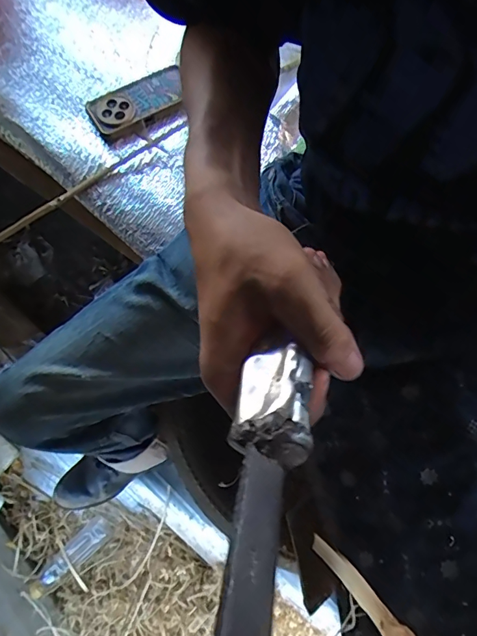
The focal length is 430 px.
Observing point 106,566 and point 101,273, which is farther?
point 101,273

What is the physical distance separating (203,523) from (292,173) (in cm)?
73.8

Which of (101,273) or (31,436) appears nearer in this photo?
(31,436)

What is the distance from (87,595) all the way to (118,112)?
0.947 meters

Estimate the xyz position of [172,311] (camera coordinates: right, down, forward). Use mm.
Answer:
(-71, -7, 464)

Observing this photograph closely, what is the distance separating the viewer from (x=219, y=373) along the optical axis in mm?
202

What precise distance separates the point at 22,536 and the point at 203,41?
1.055 m

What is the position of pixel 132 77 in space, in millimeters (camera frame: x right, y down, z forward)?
(-177, -400, 721)

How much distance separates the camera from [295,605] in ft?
2.830

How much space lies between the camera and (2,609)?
0.876m

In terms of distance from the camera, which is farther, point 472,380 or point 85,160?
point 85,160

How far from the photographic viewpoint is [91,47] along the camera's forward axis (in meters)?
0.737

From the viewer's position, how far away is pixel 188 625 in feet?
2.840

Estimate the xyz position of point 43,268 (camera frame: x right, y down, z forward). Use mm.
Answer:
(-543, -136, 1201)

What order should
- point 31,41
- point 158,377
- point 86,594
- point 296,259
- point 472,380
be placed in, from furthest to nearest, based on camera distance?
1. point 86,594
2. point 31,41
3. point 158,377
4. point 472,380
5. point 296,259

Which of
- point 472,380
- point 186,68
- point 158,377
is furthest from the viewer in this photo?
point 158,377

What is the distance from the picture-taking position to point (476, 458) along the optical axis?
0.380 meters

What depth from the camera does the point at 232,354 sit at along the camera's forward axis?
202mm

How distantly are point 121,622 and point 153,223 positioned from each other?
31.42 inches

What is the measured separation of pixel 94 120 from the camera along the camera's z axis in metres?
0.677

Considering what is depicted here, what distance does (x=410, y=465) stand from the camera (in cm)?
39.9

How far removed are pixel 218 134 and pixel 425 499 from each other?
1.175 ft

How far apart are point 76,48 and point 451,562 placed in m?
0.884
